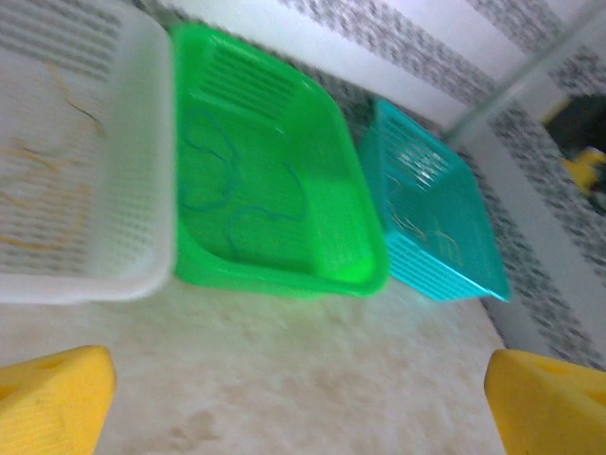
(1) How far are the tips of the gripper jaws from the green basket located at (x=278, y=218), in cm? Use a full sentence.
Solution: From the fingertips, the distance to the green basket located at (x=278, y=218) comes to 41.7 centimeters.
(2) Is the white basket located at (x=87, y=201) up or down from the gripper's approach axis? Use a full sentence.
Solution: For pointing at the white basket located at (x=87, y=201), the required vertical shift in the gripper's own frame is down.
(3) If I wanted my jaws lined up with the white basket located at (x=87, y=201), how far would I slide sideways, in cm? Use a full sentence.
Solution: I need to move sideways to line up with the white basket located at (x=87, y=201), and the move is 20.7 centimeters left.
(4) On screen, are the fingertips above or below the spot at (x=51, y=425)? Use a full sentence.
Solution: In the image, the fingertips are above the spot at (x=51, y=425).
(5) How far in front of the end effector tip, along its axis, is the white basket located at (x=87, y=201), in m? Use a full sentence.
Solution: Ignoring sideways offset, the white basket located at (x=87, y=201) is ahead of the fingertips along the gripper's axis by 0.267 meters.
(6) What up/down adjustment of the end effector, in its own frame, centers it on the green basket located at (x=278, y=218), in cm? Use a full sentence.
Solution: The gripper's vertical error to the green basket located at (x=278, y=218), expressed in its own frame, is 13.6 centimeters down.
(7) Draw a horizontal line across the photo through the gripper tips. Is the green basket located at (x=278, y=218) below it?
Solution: No.
